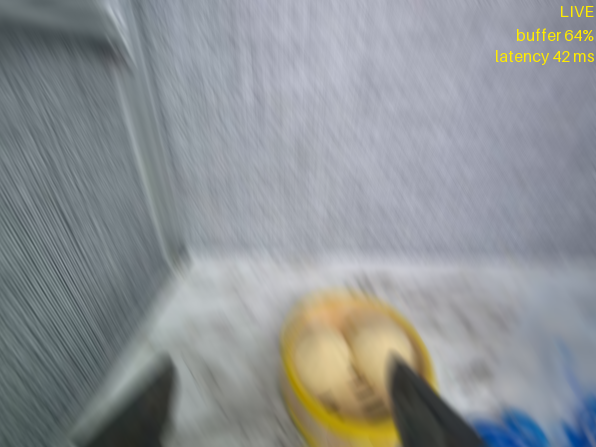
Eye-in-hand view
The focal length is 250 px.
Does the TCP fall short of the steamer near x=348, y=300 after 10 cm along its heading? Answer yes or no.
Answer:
yes
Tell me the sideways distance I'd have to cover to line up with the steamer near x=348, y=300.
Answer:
right 9.7 cm
